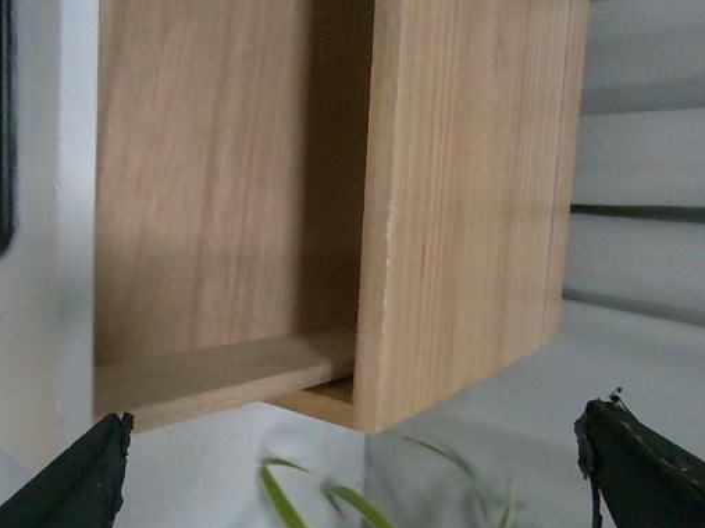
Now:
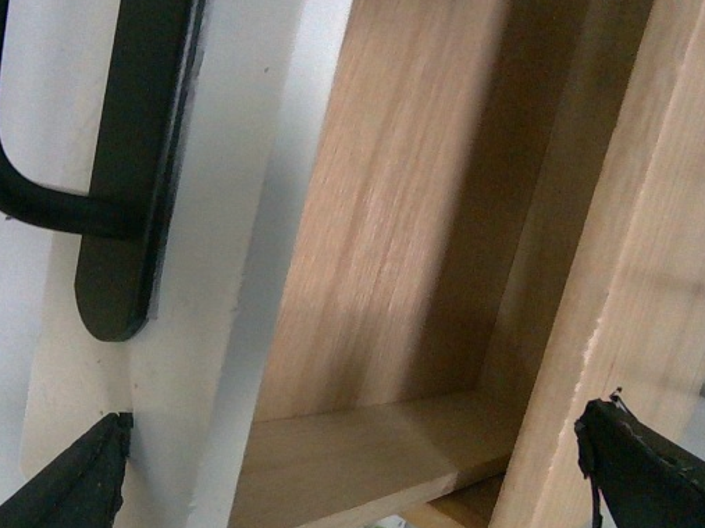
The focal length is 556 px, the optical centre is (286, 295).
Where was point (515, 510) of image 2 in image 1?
[367, 372]
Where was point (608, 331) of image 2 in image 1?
[404, 216]
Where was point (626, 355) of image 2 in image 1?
[437, 241]
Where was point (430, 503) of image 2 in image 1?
[309, 389]
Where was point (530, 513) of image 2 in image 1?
[377, 370]
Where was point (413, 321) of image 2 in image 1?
[287, 262]
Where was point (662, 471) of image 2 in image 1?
on the gripper
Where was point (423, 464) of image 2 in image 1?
[301, 362]
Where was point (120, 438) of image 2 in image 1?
on the gripper
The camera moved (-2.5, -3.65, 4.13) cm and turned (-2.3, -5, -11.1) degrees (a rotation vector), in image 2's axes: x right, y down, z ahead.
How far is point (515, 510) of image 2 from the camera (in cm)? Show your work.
In image 1: (367, 372)
Lens distortion: small
Without the rotation = (367, 372) rotated by (2.3, 5, 11.1) degrees = (402, 369)
Parallax in y = 369 - 510 = -141 px
Pixels from centre = 369 - 295 = 74 px
Depth = (focal length × move down - pixels from centre × move ahead) / parallax = (556 × (-3.65) - 74 × 4.13) / (-141) = (-2029.4 - 305.62) / (-141) = -2335.02 / (-141) = 16.6 cm
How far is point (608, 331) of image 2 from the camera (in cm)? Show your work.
In image 1: (404, 216)
Lens distortion: small
Without the rotation = (404, 216) rotated by (2.3, 5, 11.1) degrees = (472, 221)
Parallax in x = 472 - 608 = -136 px
Pixels from centre = 472 - 286 = 186 px
Depth = (focal length × move right - pixels from centre × move ahead) / parallax = (556 × (-2.5) - 186 × 4.13) / (-136) = (-1390 - 768.18) / (-136) = -2158.18 / (-136) = 15.9 cm
